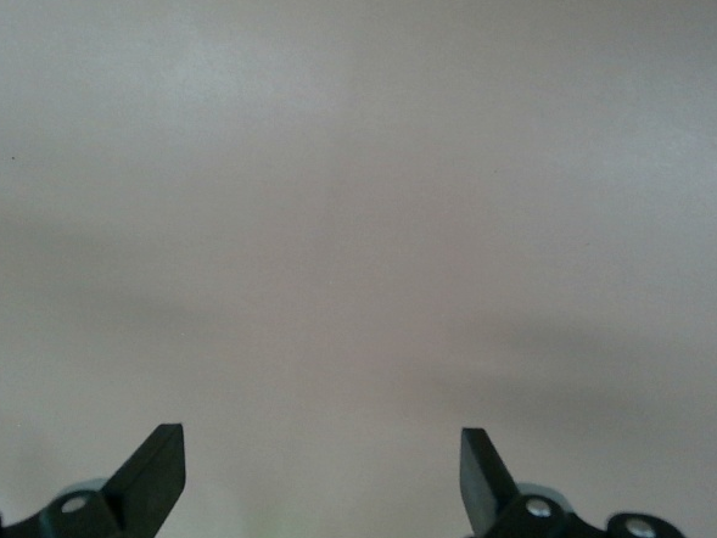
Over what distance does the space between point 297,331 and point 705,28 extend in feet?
1.74

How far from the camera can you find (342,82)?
1.654 feet

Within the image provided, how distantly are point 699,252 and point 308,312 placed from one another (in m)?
0.43

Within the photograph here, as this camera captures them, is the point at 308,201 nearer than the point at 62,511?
No

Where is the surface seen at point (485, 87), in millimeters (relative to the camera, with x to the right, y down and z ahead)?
(133, -192, 493)

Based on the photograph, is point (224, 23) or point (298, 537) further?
point (298, 537)

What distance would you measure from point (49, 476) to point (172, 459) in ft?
2.13

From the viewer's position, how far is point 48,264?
574 millimetres

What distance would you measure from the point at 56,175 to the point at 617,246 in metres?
0.65

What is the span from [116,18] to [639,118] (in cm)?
57.3

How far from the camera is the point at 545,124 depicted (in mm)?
494

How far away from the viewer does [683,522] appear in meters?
0.56

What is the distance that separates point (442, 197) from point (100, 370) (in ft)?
1.56

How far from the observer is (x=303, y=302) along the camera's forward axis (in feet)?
1.82

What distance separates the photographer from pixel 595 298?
0.52m

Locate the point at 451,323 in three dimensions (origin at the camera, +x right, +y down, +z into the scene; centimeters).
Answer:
(10.6, 6.2, 54.3)

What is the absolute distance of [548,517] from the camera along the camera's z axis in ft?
0.33

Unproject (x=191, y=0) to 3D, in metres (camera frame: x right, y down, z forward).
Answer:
(-0.180, -0.290, 0.501)

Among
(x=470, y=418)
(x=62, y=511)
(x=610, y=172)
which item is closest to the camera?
(x=62, y=511)

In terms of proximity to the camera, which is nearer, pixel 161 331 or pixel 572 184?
pixel 572 184

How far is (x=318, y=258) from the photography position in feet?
1.78

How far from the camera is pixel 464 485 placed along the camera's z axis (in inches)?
5.56

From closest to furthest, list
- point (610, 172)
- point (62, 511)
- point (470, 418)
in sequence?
point (62, 511) → point (610, 172) → point (470, 418)
